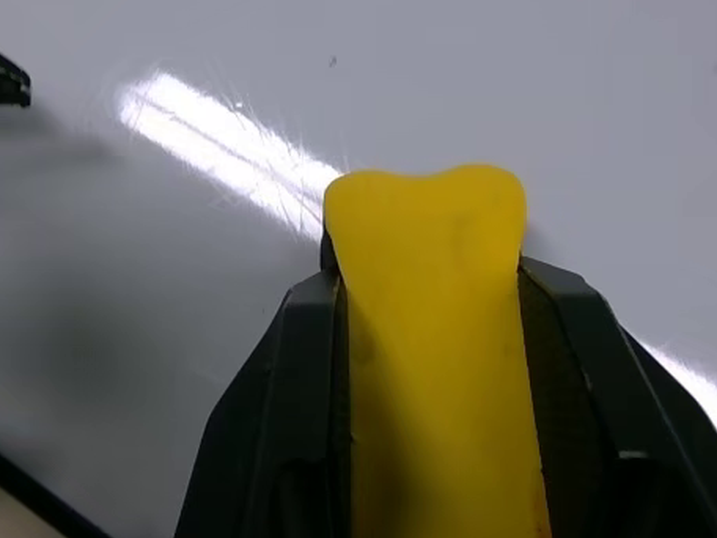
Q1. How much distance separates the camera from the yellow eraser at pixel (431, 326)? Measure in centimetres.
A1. 9.3 centimetres

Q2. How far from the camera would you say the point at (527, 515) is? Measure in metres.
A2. 0.085 metres

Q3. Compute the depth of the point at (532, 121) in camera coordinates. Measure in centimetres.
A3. 13.2 centimetres

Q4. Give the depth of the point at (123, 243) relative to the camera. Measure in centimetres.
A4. 13.0 centimetres

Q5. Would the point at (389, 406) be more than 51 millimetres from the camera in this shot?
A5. Yes

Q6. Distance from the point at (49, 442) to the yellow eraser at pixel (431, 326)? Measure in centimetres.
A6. 7.5 centimetres

